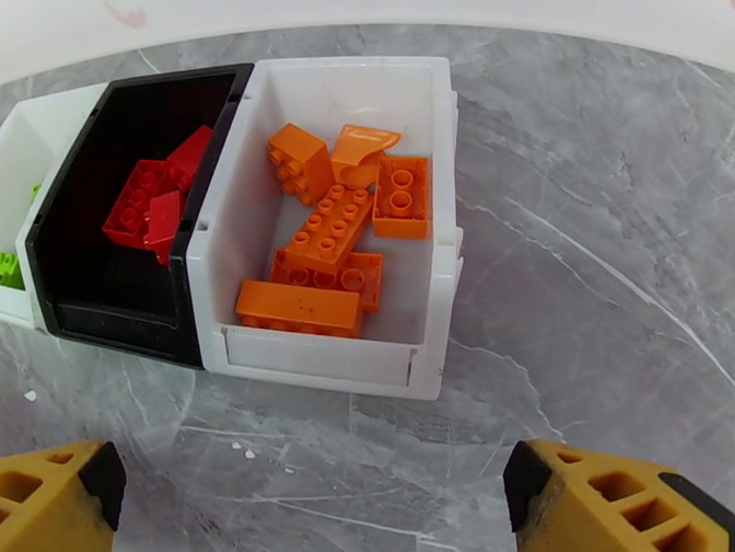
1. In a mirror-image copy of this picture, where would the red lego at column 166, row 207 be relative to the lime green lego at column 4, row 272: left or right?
Left.
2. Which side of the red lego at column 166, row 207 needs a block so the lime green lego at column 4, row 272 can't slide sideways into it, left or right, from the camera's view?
Left.
